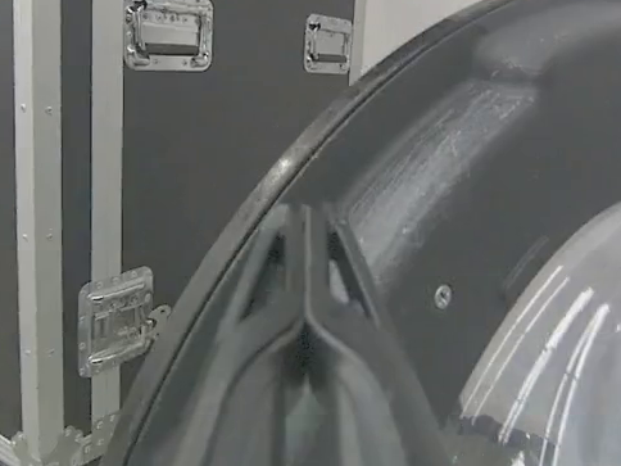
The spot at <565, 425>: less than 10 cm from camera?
no
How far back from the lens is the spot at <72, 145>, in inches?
Approximately 29.7 in.
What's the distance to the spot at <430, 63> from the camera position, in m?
About 0.175 m.
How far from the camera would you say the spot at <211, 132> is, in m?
Depth: 0.950 m.
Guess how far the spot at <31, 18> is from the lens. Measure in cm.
Its depth is about 67.2 cm.
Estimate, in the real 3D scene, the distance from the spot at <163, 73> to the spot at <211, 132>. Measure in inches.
My estimate is 5.2 in.
